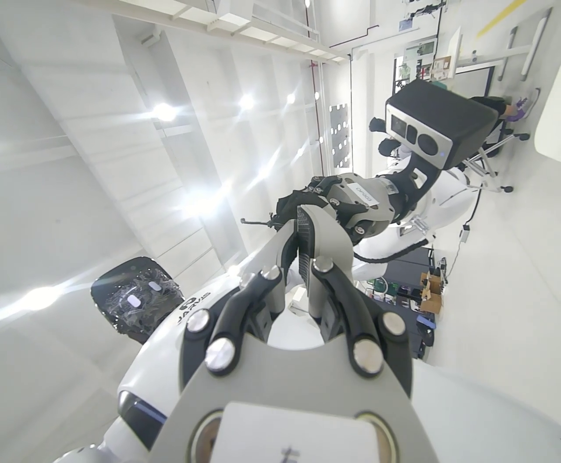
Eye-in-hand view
Checking the spot at (330, 18) against the spot at (446, 96), the one with less depth is the spot at (446, 96).
The scene depth at the spot at (229, 70) is 390 cm.
The scene depth at the spot at (324, 26) is 538 cm.
